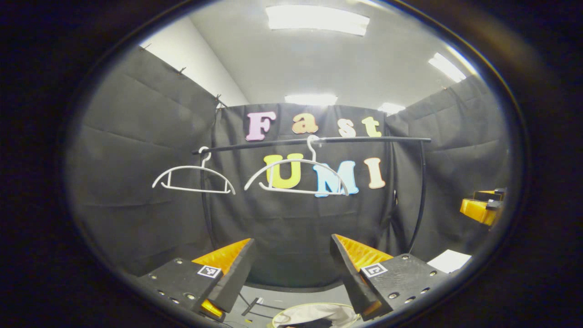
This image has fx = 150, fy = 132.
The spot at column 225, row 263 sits 3.2 in from the camera.
